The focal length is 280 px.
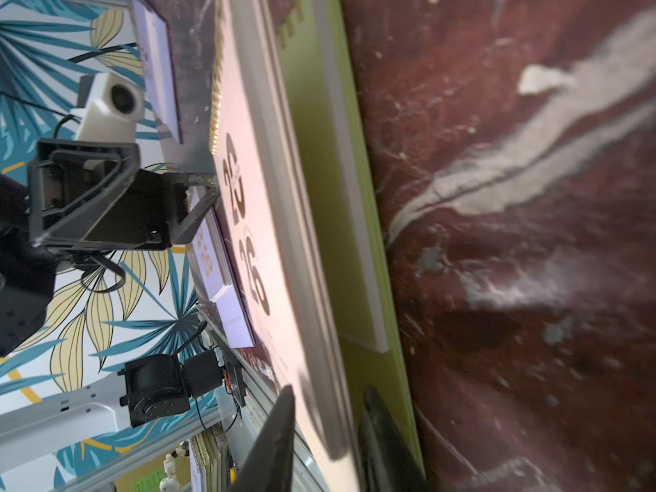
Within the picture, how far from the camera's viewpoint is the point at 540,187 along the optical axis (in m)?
0.07

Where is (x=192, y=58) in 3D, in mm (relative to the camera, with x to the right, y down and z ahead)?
(-146, -188, 293)

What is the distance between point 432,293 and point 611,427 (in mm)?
53

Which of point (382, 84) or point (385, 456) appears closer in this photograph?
point (385, 456)

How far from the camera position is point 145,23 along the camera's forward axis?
40.3 centimetres

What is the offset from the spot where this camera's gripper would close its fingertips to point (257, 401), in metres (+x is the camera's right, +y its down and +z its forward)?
(-0.098, 0.152, 0.290)

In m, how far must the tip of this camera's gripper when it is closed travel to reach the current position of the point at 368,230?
0.06

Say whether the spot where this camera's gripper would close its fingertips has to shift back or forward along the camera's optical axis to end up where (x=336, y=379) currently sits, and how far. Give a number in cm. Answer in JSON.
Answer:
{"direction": "back", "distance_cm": 2.0}

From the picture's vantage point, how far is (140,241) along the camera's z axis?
0.24 meters

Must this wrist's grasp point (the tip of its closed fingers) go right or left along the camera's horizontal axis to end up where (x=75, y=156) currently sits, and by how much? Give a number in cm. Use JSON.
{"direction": "left", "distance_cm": 17.2}

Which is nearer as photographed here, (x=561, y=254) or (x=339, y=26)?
(x=561, y=254)

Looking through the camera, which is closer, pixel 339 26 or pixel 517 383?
pixel 517 383

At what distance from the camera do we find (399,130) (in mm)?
99

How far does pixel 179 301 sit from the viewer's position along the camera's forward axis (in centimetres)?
74.5

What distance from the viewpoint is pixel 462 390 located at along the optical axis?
0.10 meters

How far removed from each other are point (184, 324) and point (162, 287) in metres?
0.11

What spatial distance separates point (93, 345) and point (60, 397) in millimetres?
331

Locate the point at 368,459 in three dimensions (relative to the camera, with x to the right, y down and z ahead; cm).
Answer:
(1.2, 5.9, 8.3)

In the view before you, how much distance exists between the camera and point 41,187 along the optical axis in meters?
0.18

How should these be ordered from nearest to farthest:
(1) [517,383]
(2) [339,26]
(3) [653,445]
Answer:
(3) [653,445], (1) [517,383], (2) [339,26]

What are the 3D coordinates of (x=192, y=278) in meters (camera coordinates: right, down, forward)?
(-0.373, 0.082, 0.761)

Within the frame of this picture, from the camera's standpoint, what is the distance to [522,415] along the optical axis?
0.282 ft

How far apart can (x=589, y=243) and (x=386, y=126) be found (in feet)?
0.23

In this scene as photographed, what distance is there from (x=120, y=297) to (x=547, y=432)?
824mm

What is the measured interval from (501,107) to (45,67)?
910mm

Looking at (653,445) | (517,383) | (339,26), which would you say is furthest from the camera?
(339,26)

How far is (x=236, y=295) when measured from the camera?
0.33 m
